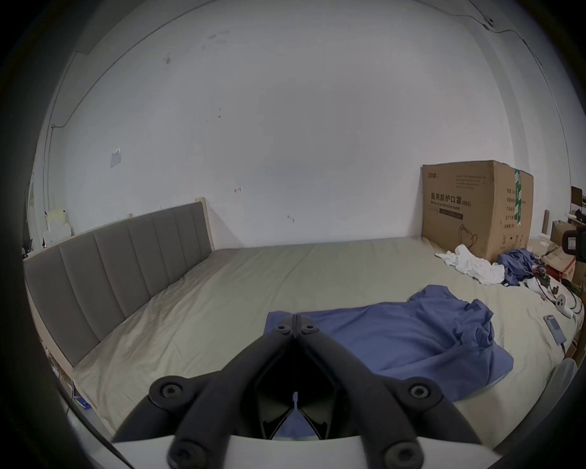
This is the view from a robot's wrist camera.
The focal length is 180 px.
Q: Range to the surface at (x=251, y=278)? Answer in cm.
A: 75.7 centimetres
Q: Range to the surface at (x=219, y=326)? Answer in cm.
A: 46.6 centimetres
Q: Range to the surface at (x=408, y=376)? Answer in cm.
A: 23.7 centimetres
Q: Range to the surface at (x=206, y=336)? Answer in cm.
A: 42.0 centimetres
